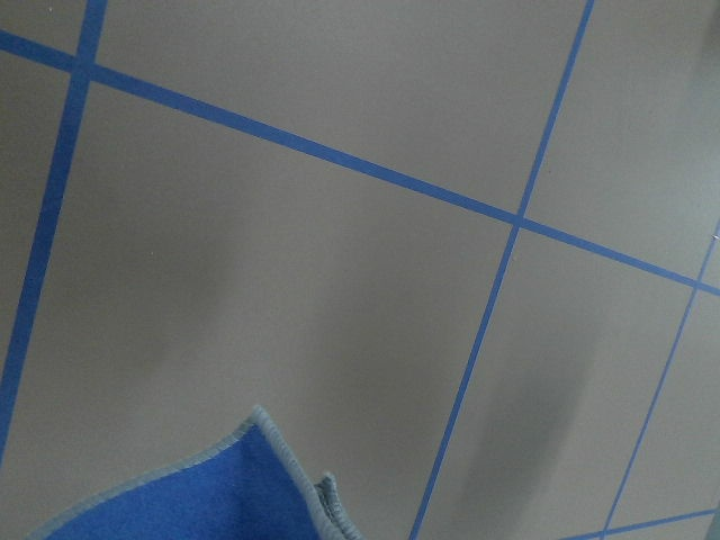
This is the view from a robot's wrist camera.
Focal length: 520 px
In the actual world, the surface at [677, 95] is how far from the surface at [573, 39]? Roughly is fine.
roughly 20cm
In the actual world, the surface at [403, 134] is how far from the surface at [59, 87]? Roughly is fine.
roughly 24cm
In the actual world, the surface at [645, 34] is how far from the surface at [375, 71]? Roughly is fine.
roughly 34cm
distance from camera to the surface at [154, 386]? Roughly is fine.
The depth is 37cm.
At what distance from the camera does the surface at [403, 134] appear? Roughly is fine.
Roughly 43cm.
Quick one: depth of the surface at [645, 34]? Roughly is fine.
The surface at [645, 34] sits about 55cm away.
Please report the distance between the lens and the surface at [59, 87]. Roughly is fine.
30cm, roughly.
